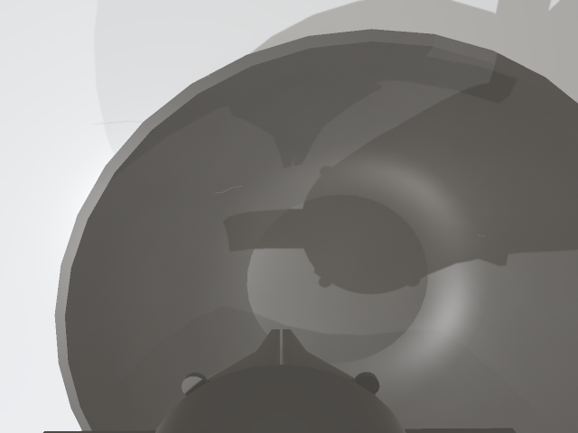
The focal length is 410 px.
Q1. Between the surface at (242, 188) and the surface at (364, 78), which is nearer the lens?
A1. surface at (364, 78)

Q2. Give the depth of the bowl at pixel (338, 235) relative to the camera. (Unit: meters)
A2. 0.178

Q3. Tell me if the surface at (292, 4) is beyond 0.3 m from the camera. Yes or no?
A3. no

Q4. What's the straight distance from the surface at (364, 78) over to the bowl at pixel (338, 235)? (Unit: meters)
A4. 0.072

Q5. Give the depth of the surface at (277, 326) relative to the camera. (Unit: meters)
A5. 0.188

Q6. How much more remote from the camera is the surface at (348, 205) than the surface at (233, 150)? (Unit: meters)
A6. 0.030

